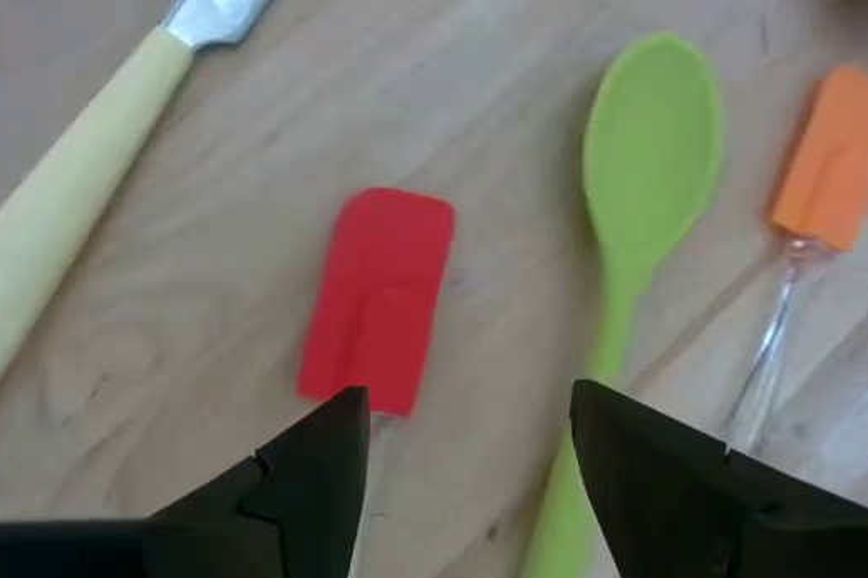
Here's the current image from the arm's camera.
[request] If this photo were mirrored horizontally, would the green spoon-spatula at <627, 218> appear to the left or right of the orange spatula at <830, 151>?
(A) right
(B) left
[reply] A
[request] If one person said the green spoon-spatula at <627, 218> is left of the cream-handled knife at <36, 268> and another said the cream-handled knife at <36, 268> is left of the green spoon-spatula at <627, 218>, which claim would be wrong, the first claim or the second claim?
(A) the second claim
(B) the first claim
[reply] B
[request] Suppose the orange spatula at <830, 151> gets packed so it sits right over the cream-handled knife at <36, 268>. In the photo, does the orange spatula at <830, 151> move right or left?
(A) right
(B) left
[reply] B
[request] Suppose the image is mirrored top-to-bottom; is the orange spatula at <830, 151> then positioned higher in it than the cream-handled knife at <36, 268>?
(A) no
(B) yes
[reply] A
